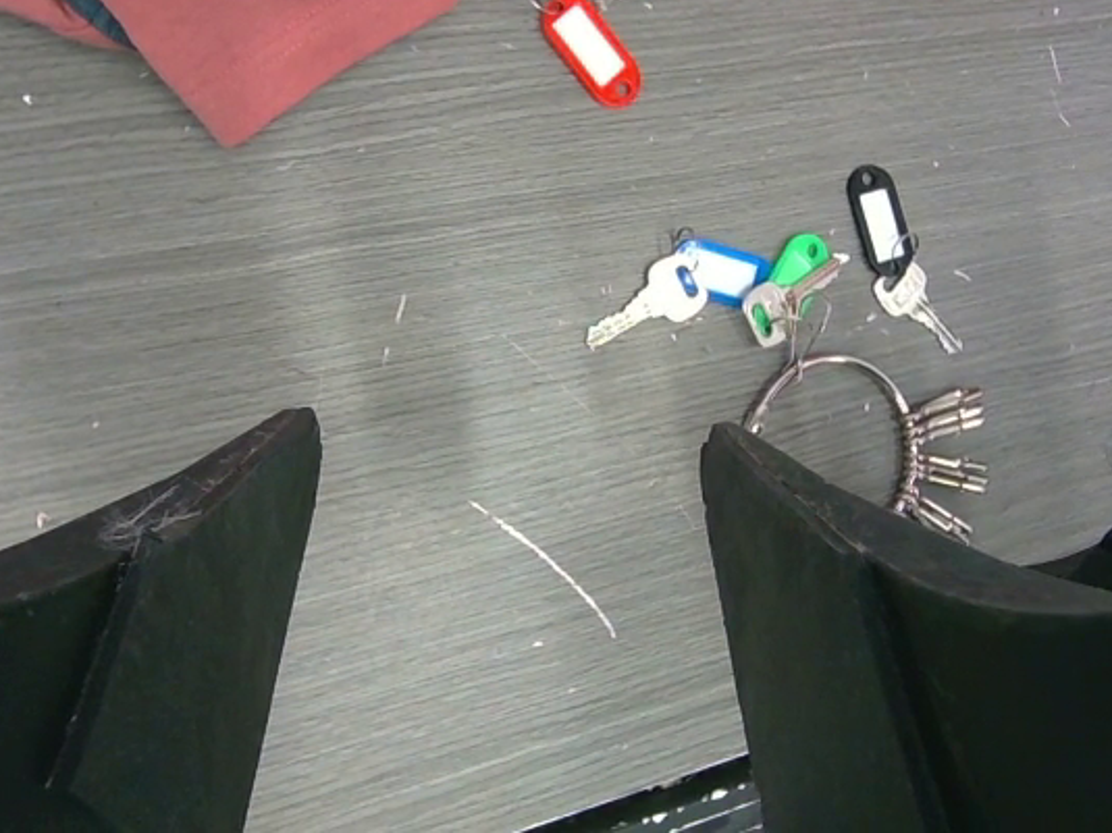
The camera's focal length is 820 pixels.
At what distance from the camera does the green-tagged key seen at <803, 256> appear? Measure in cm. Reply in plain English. In this image, the depth of the green-tagged key seen at <803, 256> is roughly 33.4 cm.
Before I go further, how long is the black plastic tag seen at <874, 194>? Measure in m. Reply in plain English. Physically, the black plastic tag seen at <874, 194> is about 0.048 m in length.
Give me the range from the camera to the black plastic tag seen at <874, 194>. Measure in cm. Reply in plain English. Looking through the camera, the black plastic tag seen at <874, 194> is about 34.4 cm away.
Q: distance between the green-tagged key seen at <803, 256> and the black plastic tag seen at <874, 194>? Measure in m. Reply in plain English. The distance from the green-tagged key seen at <803, 256> to the black plastic tag seen at <874, 194> is 0.045 m.
